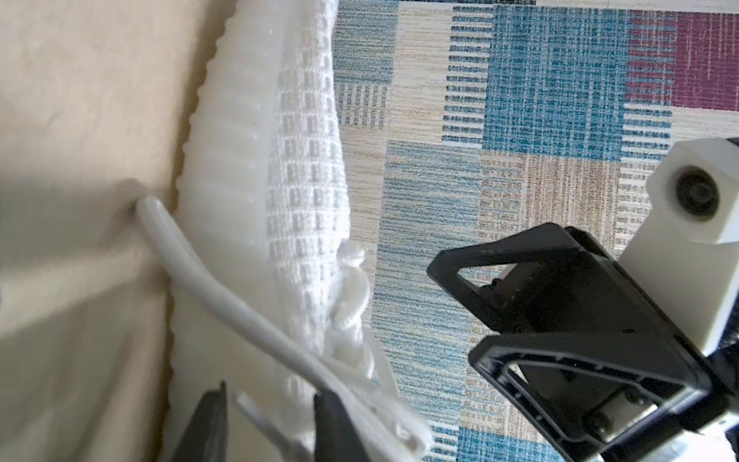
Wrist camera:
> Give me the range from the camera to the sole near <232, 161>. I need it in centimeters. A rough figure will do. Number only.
10
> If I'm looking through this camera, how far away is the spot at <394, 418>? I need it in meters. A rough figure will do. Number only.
0.13
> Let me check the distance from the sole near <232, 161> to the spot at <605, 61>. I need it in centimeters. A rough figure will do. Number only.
78
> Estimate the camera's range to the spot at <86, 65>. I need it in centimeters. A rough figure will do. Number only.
6
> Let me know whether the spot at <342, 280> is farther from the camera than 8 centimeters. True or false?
True
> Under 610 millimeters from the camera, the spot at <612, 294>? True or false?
True
